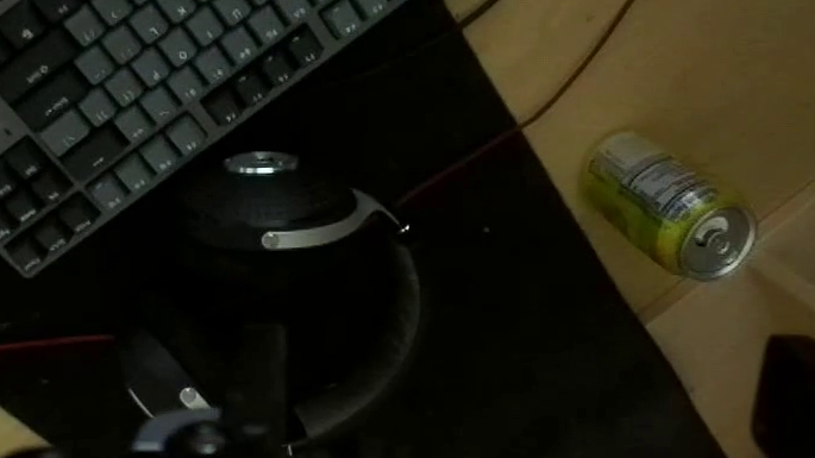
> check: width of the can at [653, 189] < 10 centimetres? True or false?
true
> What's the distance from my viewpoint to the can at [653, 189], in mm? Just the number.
557
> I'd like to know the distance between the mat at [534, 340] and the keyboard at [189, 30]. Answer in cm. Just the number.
37.3
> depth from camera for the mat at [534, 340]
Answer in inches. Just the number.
27.7
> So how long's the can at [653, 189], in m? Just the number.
0.127
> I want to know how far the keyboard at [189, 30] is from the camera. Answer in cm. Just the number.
48.7
